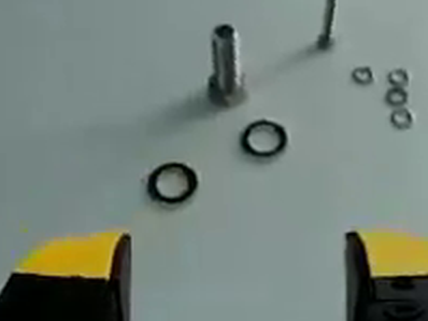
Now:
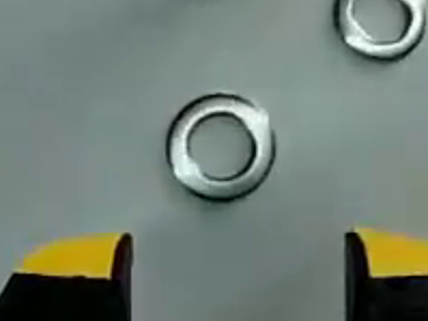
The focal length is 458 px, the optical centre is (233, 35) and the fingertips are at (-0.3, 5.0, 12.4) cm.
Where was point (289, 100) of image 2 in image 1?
[210, 169]
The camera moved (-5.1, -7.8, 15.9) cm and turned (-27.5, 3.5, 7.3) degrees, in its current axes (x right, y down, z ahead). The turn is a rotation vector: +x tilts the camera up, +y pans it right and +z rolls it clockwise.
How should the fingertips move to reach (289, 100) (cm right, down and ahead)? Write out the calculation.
In image 1: (210, 169)
Lens distortion: small
Corrected for the turn = (210, 169) rotated by (27.5, -3.5, -7.3) degrees = (185, -51)
Shift in y = -51 - 100 = -151 px
Pixels from centre = -51 - 35 = -86 px
Depth = (focal length * move down - pixels from centre * move ahead) / shift = (458 * (-7.8) - (-86) * 15.9) / (-151) = (-3572.4 - (-1367.4)) / (-151) = -2205 / (-151) = 14.6 cm
Right of the camera = (x - centre x) * depth / focal length = (289 - 233) * 14.6 / 458 = 1.8 cm
Down from the camera = (y - centre y) * depth / focal length = (100 - 35) * 14.6 / 458 = 2.1 cm
From the fingertips = (right, down, depth) - fingertips = (1.8, 2.1, 14.6) - (-0.3, 5.0, 12.4) = (2.1, -2.9, 2.2) cm
Would the fingertips close on that exact spot? no
